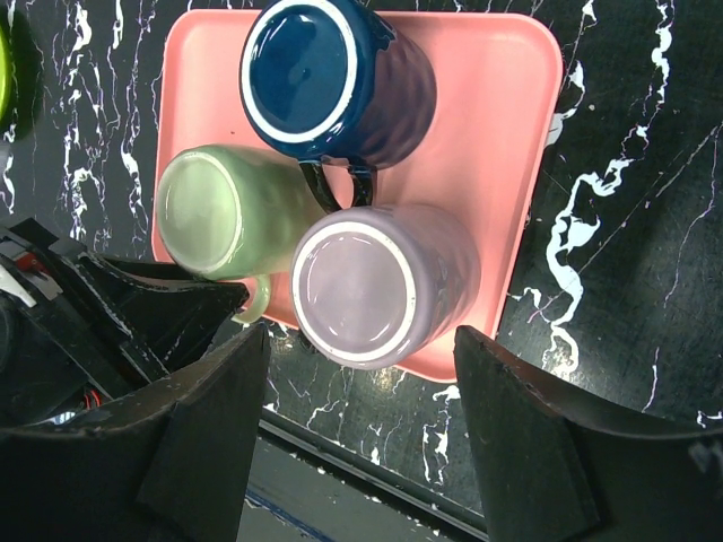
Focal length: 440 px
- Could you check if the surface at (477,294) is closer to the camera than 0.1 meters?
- no
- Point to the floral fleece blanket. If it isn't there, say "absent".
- absent
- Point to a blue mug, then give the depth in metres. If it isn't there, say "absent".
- (311,73), 0.22 meters
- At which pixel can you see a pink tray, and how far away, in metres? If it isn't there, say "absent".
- (497,136), 0.26 meters
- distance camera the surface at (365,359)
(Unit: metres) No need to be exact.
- 0.22 meters
